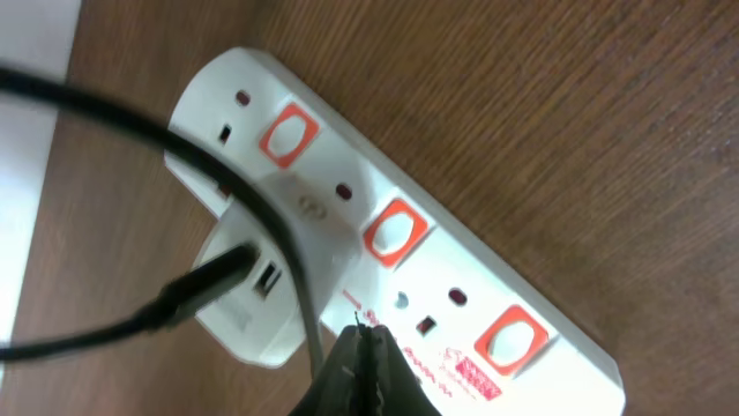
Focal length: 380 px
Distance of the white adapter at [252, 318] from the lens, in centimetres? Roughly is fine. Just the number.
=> 12
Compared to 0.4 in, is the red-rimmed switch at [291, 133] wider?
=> yes
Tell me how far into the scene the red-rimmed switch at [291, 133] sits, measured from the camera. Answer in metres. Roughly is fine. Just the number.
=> 0.14
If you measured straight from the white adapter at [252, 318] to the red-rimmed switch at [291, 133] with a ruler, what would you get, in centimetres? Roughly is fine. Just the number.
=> 7
